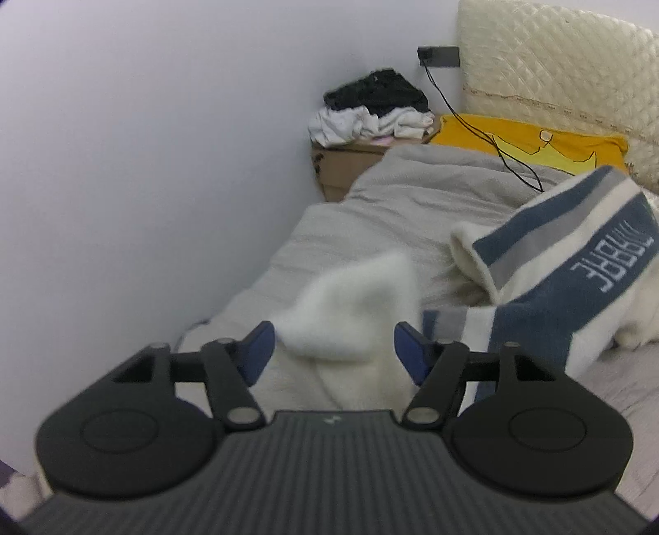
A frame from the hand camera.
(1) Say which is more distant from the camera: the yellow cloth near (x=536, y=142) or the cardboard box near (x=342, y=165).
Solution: It's the cardboard box.
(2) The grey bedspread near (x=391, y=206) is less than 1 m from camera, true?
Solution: Yes.
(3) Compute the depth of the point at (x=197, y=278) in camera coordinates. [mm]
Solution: The depth is 822 mm.
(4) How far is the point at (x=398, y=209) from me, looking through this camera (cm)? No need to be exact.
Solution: The camera is 62 cm from the point at (x=398, y=209).
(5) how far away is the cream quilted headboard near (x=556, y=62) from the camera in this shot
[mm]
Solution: It's roughly 618 mm from the lens.
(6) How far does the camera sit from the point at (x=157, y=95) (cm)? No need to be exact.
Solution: Depth: 57 cm.
